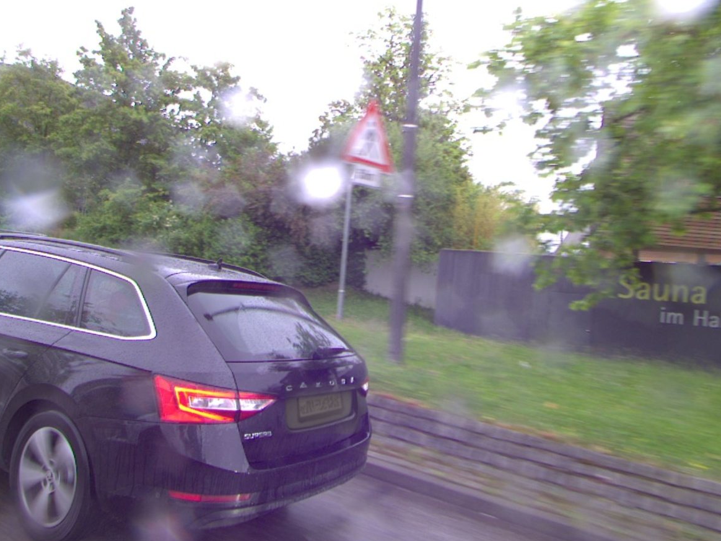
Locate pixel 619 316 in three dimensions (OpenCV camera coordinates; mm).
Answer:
(8128, 1390, 19359)

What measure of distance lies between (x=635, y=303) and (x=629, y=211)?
32.2 ft

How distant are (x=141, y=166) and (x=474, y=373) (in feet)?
76.8

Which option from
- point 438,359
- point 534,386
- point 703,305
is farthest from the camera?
point 703,305

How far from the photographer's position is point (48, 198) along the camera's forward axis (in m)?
29.4

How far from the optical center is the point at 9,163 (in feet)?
100

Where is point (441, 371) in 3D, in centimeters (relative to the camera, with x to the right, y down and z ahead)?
(83, 99, 627)

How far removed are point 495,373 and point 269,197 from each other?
15263mm

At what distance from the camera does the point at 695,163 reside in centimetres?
659

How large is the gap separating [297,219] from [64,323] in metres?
18.0

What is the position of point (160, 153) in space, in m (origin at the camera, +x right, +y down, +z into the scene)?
(-9.16, -5.13, 27.74)

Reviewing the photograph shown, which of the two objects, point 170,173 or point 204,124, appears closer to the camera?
point 170,173

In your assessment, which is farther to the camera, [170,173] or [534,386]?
[170,173]

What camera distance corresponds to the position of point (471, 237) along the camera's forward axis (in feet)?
83.8

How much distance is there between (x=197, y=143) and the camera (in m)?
25.7

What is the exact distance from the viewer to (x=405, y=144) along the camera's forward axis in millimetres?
6729

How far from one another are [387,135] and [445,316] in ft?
49.4

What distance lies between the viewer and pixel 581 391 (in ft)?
20.9

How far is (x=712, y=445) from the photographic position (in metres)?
4.90

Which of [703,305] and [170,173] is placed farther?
[170,173]

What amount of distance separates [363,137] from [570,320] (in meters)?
15.2

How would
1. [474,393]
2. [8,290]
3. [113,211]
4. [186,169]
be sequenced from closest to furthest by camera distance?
[8,290] → [474,393] → [113,211] → [186,169]

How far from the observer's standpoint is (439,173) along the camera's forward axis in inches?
868
